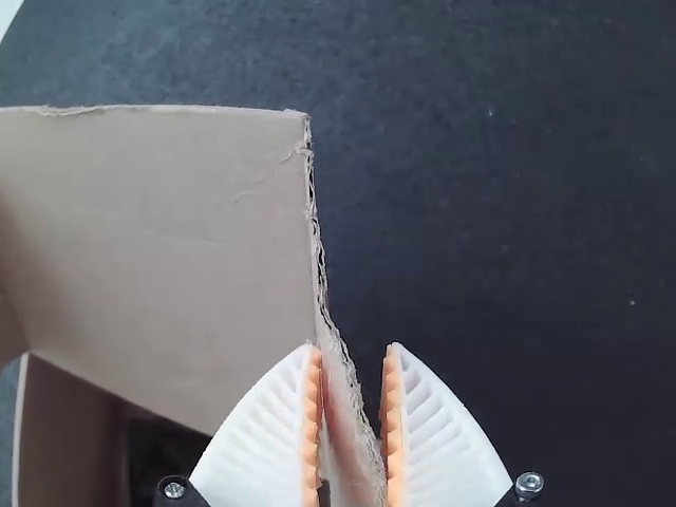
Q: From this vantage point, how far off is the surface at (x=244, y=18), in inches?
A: 14.0
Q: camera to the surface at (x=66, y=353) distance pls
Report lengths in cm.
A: 23.2
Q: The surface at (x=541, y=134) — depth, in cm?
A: 28.1
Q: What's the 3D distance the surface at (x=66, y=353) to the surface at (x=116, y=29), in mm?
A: 288
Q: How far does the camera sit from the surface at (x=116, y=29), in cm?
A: 39.6
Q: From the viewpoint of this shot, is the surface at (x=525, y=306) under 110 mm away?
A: no
